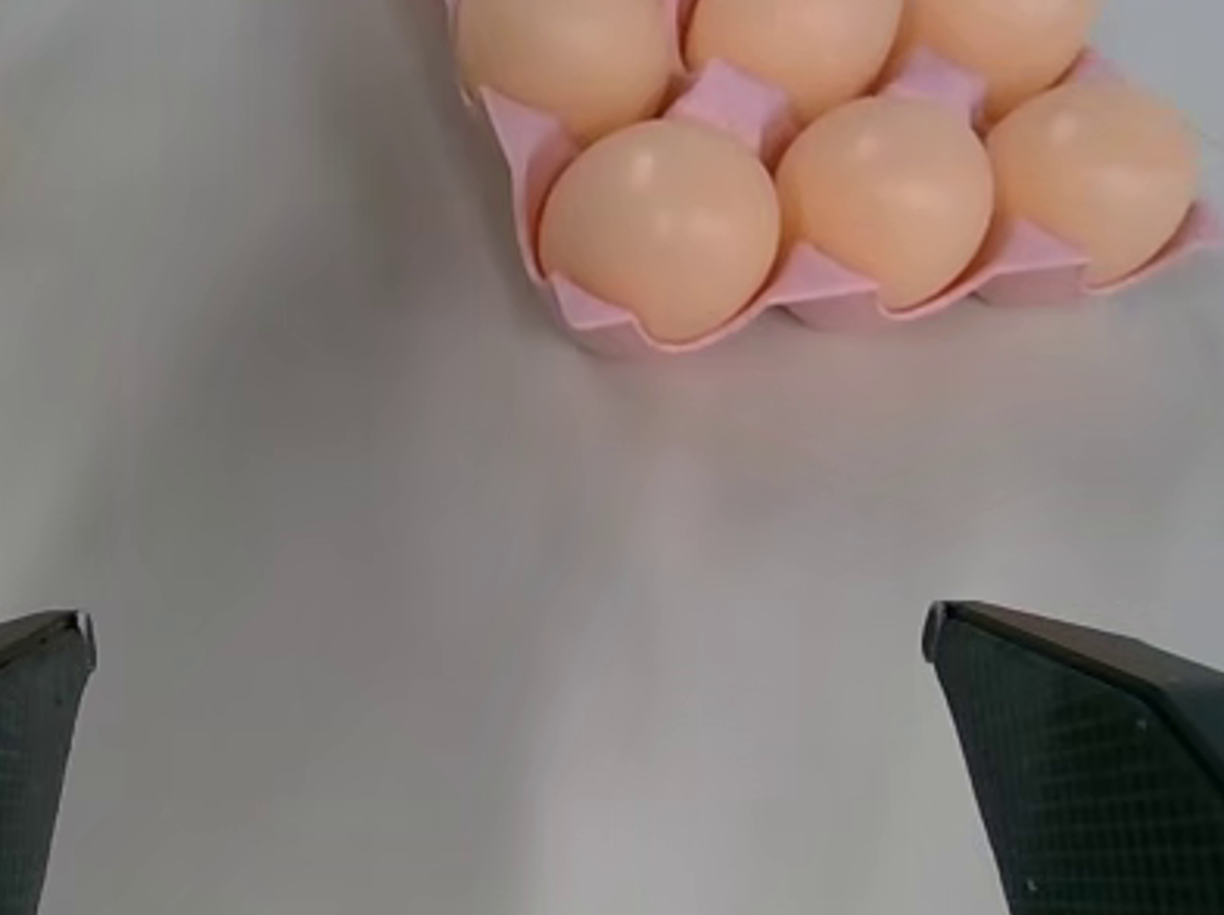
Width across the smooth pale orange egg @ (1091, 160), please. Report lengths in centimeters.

3.7 centimeters

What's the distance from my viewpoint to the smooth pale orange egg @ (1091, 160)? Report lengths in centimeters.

22.4 centimeters

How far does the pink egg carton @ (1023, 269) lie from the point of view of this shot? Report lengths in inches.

8.9 inches

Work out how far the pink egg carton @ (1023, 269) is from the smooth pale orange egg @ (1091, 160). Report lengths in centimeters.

2.3 centimeters

